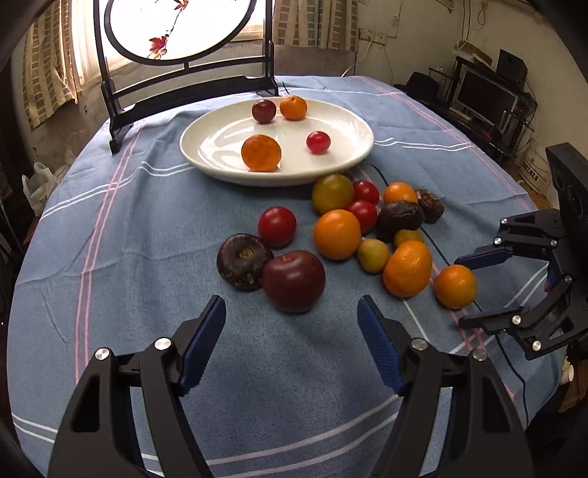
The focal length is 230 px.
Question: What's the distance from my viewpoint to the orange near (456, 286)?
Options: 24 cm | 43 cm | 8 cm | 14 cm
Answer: 14 cm

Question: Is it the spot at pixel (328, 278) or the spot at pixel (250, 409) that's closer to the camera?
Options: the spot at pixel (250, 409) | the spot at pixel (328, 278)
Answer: the spot at pixel (250, 409)

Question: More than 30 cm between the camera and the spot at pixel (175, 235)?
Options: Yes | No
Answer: No

